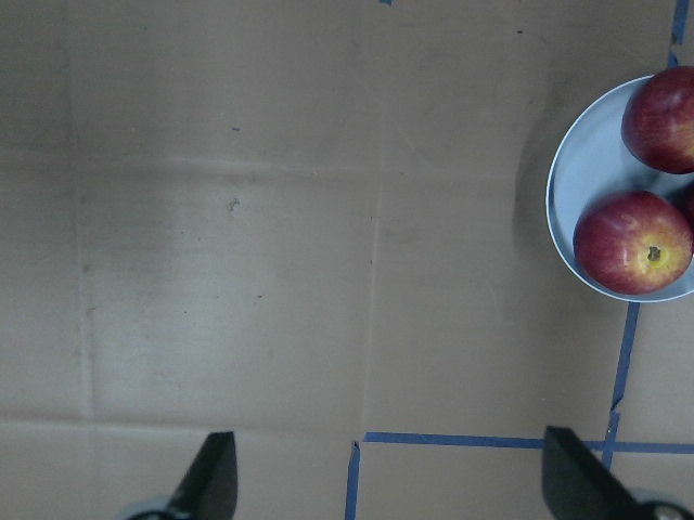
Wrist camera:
Hooking the apple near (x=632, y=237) and towing it leftward across the picture would take it which way, toward the centre or away from the centre?
Answer:
toward the centre
Hit the apple from its left side, as seen in the image: would it move toward the picture's middle?
Answer:
no
If the image is split into two equal columns numbered 0 and 1 from the left, which holds the plate near (x=593, y=165), column 1 or column 0?
Answer:
column 1
